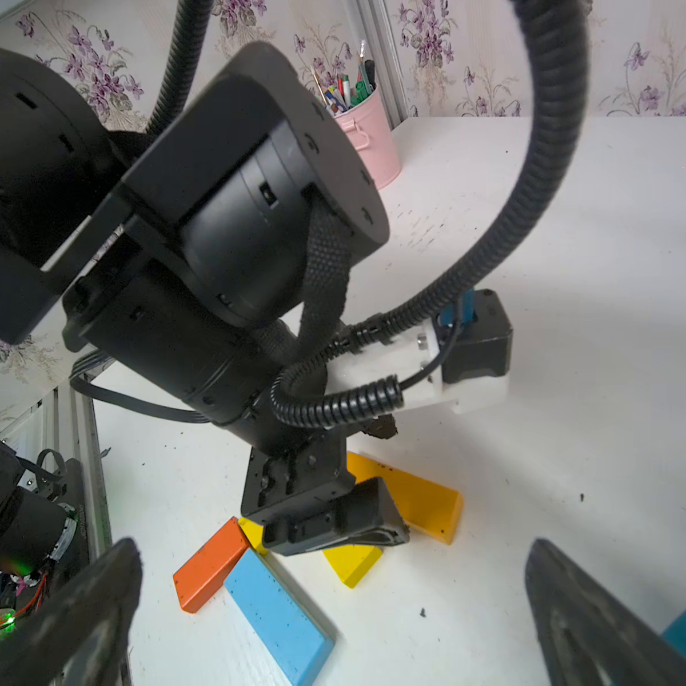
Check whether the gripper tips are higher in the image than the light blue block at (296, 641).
yes
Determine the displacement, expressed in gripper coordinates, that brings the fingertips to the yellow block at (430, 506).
2.6 inches right, 4.3 inches down and 4.5 inches forward
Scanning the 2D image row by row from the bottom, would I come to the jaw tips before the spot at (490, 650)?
no
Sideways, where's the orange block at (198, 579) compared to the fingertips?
3.8 inches left
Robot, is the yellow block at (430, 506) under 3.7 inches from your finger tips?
no
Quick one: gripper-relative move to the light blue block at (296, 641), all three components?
0.7 inches left, 6.6 inches down and 2.7 inches forward
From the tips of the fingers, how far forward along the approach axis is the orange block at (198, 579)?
4.7 inches
